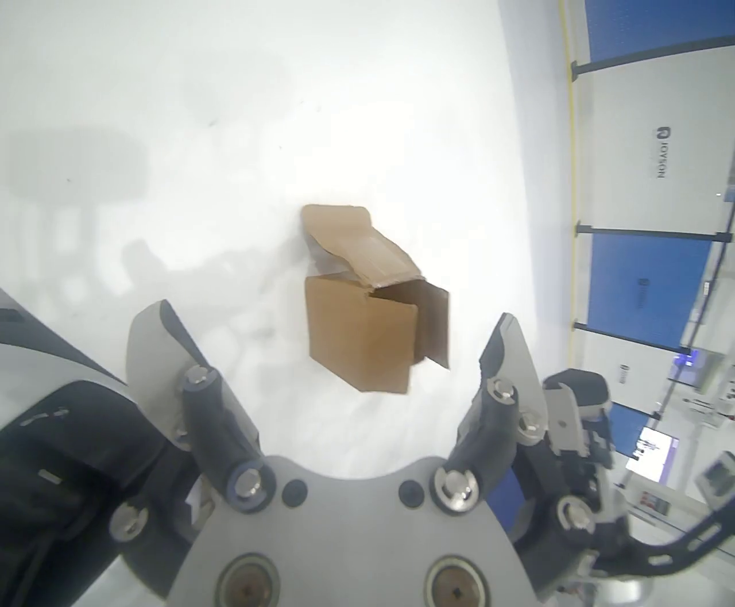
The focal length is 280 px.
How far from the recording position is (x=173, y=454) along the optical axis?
0.08 metres

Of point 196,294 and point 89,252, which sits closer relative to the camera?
point 89,252

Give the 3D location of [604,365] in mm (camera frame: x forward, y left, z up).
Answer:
(3627, -3419, -851)

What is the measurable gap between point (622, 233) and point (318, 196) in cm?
354.1

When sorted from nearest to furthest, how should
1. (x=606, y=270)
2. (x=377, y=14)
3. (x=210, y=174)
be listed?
(x=210, y=174)
(x=377, y=14)
(x=606, y=270)

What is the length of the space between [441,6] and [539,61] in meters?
2.23

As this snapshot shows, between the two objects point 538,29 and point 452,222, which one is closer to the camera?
point 452,222

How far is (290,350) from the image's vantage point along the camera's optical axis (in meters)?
0.26

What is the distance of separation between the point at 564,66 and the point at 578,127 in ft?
1.87

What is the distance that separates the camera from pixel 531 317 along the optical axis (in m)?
0.66

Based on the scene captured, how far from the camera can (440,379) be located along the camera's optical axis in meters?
0.45

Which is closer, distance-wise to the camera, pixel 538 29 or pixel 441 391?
pixel 441 391

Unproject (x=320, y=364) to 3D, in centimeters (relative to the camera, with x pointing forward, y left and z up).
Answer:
(25.9, 3.4, -5.7)

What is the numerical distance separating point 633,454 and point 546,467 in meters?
6.05

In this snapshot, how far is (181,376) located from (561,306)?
3.97m

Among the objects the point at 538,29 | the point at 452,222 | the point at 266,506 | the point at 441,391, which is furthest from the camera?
the point at 538,29

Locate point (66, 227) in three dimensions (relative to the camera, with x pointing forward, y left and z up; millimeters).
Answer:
(148, 168, 44)

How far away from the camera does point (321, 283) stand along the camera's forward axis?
23.2 cm

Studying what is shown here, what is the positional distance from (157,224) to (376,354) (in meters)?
0.18

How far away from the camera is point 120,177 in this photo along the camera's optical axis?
0.520ft

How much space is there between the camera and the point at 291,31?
198 mm

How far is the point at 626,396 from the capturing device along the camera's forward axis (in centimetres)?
362.6

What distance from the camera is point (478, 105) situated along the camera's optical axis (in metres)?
0.36
